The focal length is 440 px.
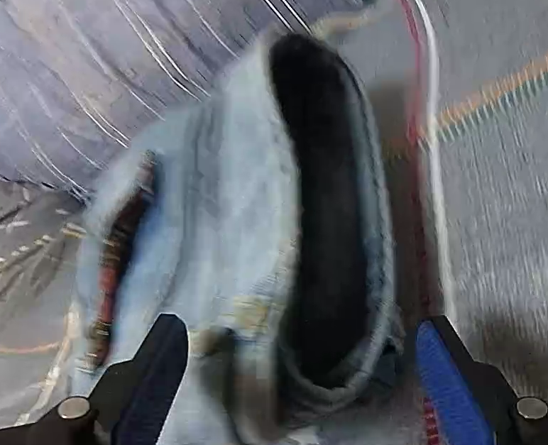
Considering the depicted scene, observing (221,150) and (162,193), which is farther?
(162,193)

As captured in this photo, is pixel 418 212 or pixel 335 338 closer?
pixel 335 338

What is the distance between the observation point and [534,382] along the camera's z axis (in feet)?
0.365

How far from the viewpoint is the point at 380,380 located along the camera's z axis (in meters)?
0.149

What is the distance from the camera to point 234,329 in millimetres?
129

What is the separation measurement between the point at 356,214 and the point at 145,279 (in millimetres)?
96

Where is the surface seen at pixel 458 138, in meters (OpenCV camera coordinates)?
(0.084, -0.038, 0.182)

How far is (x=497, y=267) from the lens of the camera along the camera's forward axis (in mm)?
141

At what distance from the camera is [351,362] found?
0.432 ft

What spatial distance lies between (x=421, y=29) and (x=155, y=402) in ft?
0.865

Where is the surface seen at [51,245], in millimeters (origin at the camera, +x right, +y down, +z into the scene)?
(-324, 36, 575)

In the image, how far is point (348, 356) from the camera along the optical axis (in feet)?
0.439

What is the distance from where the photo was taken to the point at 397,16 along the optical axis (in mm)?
288

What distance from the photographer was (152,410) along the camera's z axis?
9.2 centimetres

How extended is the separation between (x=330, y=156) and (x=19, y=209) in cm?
64.1

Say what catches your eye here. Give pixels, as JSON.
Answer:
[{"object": "jeans", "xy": [233, 245]}]

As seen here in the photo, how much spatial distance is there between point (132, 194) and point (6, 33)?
0.531m

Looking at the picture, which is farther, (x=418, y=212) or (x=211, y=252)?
(x=418, y=212)
